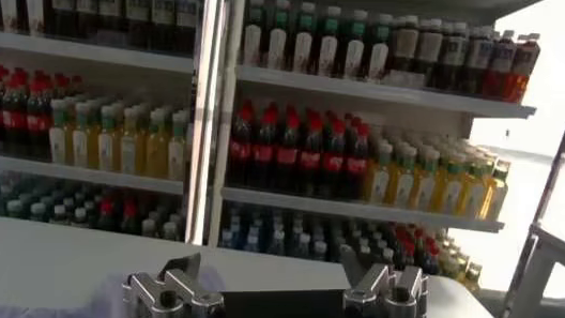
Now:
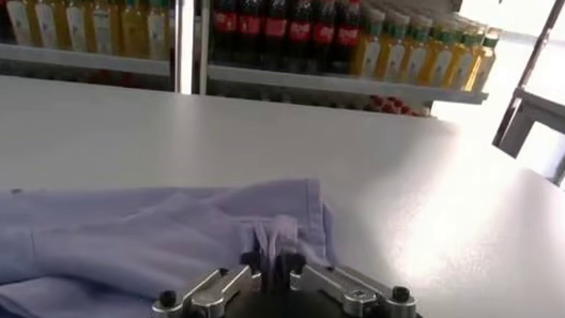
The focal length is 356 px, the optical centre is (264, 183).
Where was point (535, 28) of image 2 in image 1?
[550, 150]
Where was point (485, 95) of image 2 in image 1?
[501, 225]
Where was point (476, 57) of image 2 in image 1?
[488, 187]
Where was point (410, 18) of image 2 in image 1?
[417, 150]
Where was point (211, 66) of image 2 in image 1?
[225, 188]
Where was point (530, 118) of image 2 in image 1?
[549, 258]
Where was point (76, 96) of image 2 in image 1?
[76, 249]
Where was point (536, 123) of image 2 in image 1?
[557, 264]
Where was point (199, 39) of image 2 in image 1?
[214, 166]
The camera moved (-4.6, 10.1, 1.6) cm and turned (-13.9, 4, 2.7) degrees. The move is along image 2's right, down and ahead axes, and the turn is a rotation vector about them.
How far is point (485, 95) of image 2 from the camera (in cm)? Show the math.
In image 1: (501, 225)
Lens distortion: small
With the camera's turn undone = (501, 225) rotated by (13.9, -4, -2.7) degrees = (467, 128)
Disparity in y = 128 − 95 = 33 px
Pixels from centre = 128 − 183 = -55 px
Depth = (focal length × move down − pixels from centre × move ahead) ÷ disparity = (356 × 10.1 − (-55) × 1.6) ÷ 33 = (3595.6 − (-88)) ÷ 33 = 3683.6 ÷ 33 = 111.6 cm
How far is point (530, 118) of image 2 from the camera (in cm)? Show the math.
In image 1: (549, 258)
Lens distortion: small
With the camera's turn undone = (549, 258) rotated by (13.9, -4, -2.7) degrees = (507, 157)
Disparity in y = 157 − 118 = 39 px
Pixels from centre = 157 − 183 = -26 px
Depth = (focal length × move down − pixels from centre × move ahead) ÷ disparity = (356 × 10.1 − (-26) × 1.6) ÷ 39 = (3595.6 − (-41.6)) ÷ 39 = 3637.2 ÷ 39 = 93.3 cm
